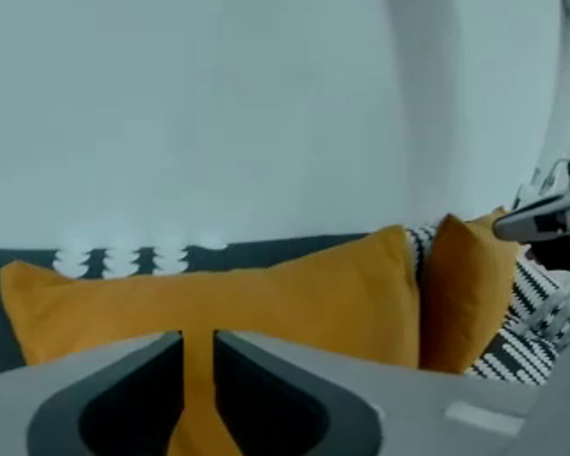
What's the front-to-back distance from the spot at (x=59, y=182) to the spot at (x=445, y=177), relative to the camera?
39.8 cm
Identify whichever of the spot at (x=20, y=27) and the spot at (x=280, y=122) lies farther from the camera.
the spot at (x=280, y=122)
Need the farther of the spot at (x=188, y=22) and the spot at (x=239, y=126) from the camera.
the spot at (x=239, y=126)
